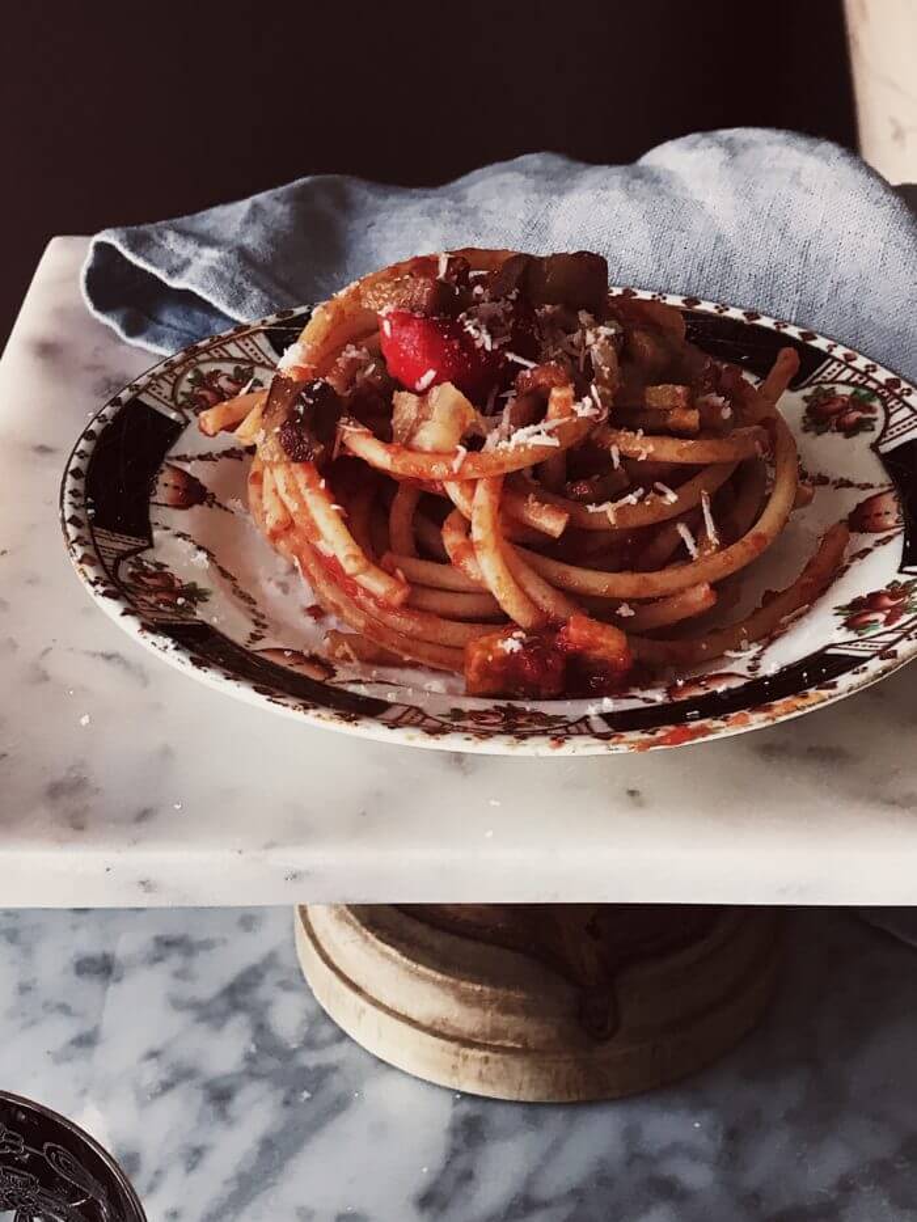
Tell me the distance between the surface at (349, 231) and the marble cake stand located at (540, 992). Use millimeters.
I get 242 millimeters.
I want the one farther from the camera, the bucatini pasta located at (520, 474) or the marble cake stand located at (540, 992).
Farther: the marble cake stand
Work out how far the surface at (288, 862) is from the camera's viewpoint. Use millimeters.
I'd say 440 millimeters.
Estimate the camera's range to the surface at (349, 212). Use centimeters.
Maybe 67.7 centimeters.
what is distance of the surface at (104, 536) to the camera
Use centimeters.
The surface at (104, 536) sits about 47.2 centimeters away.
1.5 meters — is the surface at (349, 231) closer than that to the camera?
yep
